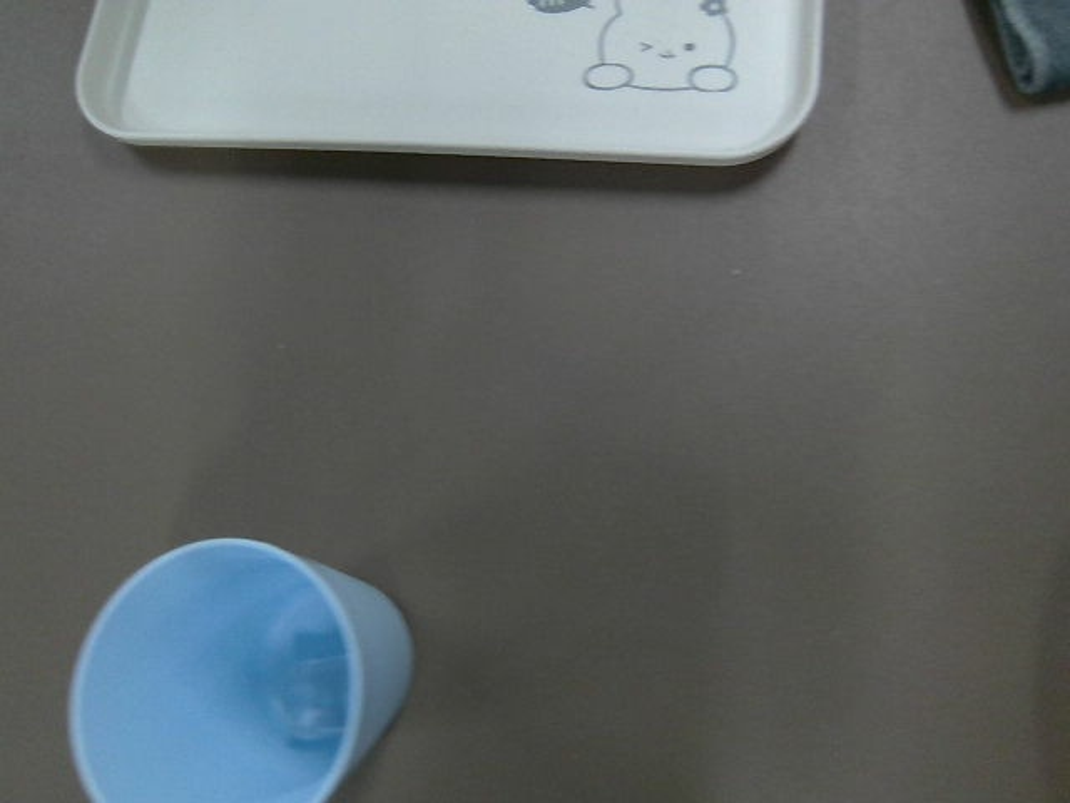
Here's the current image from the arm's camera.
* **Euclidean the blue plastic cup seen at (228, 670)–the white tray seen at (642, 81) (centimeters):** 26.3
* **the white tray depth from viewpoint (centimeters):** 30.8
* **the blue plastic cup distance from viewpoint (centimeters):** 24.8
